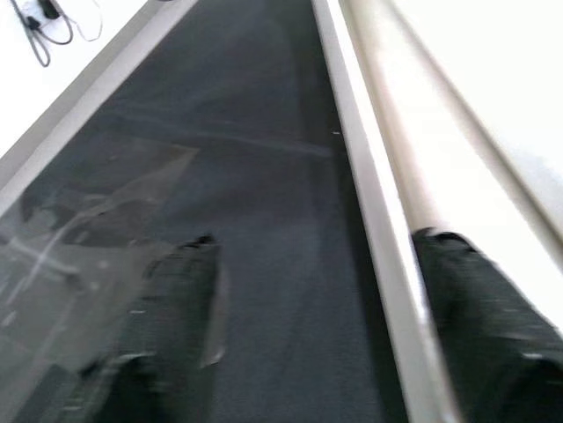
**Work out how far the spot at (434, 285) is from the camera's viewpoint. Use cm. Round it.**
8 cm.

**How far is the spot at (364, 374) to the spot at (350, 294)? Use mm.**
I'd say 26 mm.

